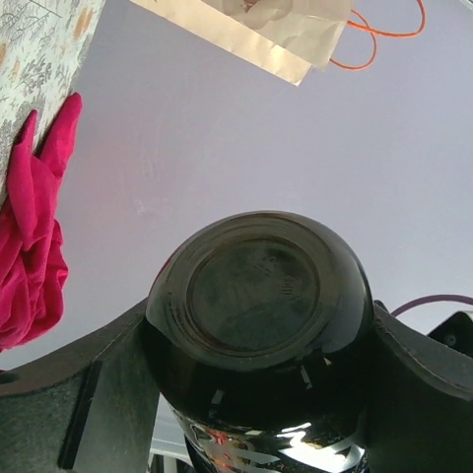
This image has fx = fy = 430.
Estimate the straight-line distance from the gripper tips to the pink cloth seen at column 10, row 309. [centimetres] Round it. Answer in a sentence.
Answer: The gap from the gripper tips to the pink cloth is around 43 centimetres.
